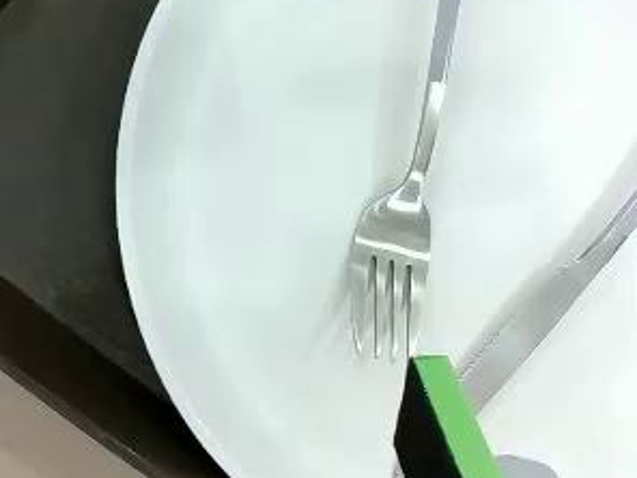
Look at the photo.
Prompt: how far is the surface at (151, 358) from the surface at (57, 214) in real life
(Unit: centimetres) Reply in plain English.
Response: The actual distance between the surface at (57, 214) and the surface at (151, 358) is close to 5.4 cm.

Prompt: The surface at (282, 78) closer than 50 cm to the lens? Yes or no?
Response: yes

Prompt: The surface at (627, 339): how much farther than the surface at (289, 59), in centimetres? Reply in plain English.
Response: Measured from the camera, the surface at (627, 339) sits behind the surface at (289, 59) by 4.4 cm.

